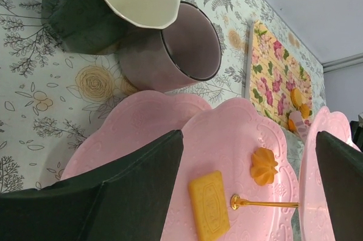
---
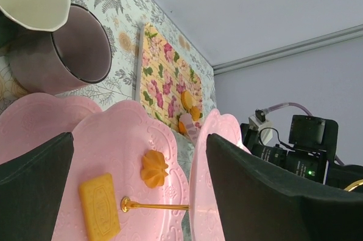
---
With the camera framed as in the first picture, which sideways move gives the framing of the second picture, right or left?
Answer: right
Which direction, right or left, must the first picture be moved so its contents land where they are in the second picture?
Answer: left
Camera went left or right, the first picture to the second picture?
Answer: right
